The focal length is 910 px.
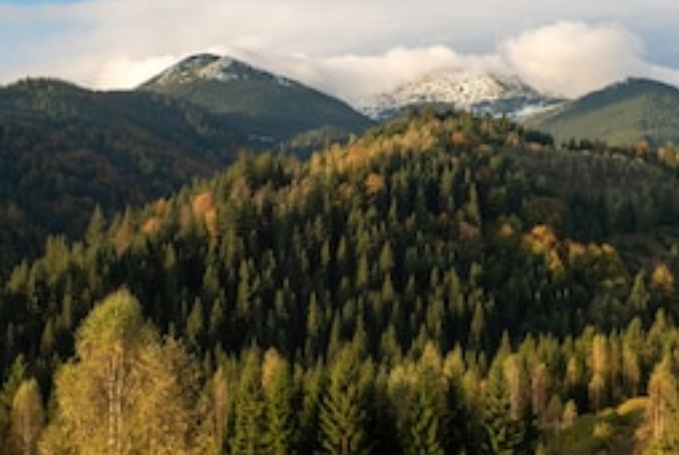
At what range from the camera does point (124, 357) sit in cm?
3192

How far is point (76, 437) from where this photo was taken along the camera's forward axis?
1239 inches

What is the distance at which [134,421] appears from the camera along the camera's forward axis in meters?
31.2

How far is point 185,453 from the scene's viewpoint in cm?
3135

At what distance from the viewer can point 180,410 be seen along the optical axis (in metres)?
31.9

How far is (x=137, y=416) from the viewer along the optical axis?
31138 millimetres

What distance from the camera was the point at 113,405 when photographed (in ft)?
103

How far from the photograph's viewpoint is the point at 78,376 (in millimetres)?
31756
